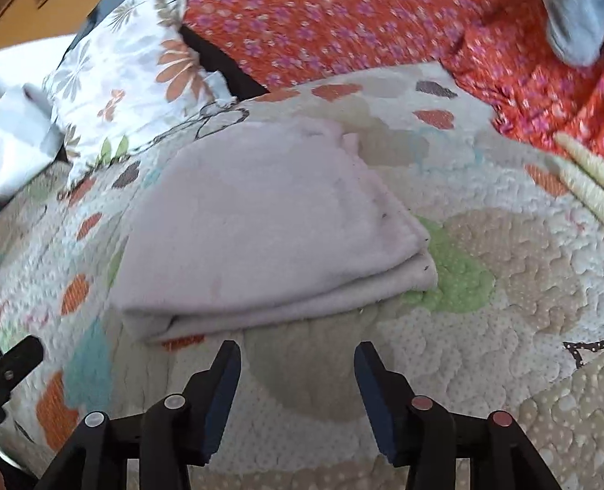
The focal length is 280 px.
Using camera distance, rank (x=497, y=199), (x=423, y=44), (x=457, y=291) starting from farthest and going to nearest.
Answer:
(x=423, y=44) → (x=497, y=199) → (x=457, y=291)

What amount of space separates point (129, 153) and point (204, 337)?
1.600ft

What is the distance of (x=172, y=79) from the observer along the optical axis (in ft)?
1.42

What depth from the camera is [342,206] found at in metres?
0.18

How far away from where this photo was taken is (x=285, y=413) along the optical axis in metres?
0.13

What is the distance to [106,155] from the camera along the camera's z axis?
47.9cm

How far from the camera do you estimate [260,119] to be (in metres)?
0.41

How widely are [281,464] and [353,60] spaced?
65.2cm

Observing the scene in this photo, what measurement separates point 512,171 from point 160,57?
59.1 cm

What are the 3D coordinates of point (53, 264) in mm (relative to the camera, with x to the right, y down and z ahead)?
(-396, 18, 323)

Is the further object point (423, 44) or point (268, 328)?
point (423, 44)

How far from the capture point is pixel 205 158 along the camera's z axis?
0.835ft

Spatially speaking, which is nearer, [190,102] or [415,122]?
[415,122]

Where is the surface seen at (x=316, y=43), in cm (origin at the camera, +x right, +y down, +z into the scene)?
(3.1, -41.9, 47.7)

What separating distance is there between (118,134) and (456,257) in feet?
2.00

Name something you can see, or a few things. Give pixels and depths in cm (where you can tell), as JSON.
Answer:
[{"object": "pale pink cloth", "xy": [264, 241], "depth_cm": 17.5}, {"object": "heart-patterned quilt", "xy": [509, 324], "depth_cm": 13.4}, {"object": "grey cloth", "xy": [574, 11]}]

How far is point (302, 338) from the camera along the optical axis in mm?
162

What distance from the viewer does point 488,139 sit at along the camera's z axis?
0.28 meters
